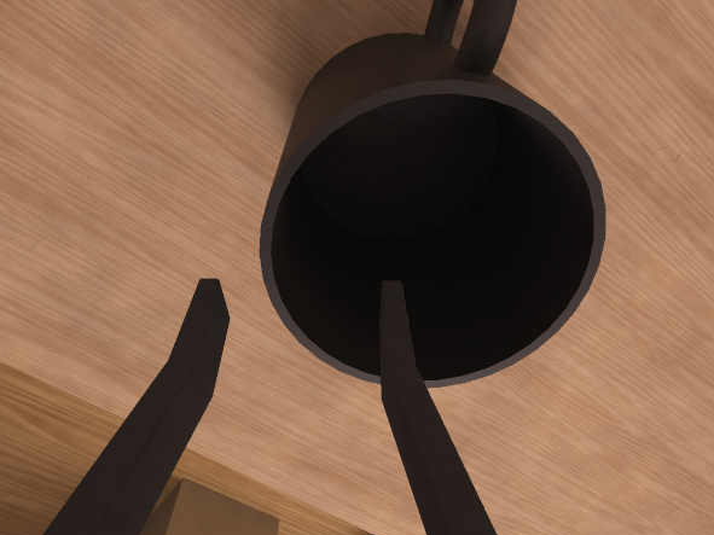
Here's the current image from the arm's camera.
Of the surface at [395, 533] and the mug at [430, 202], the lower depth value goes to the mug at [430, 202].
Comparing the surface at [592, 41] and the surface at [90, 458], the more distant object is the surface at [90, 458].
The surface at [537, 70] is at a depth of 8.4 in.
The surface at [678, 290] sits 10.5 in from the camera.
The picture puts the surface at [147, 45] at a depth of 8.1 in.
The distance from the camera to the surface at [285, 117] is 8.7 in.
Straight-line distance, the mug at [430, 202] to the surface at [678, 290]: 5.4 in.
